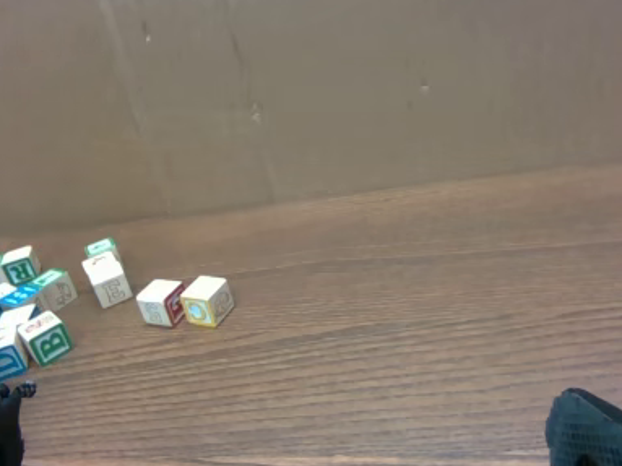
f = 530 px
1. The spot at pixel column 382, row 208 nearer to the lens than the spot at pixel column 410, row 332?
no
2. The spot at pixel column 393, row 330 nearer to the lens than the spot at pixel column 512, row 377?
no
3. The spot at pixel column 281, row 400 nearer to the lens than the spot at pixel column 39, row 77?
yes
